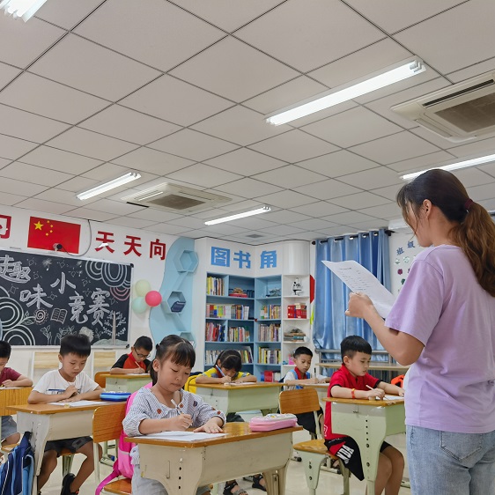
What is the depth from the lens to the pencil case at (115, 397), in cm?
319.8
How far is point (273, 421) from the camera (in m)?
2.345
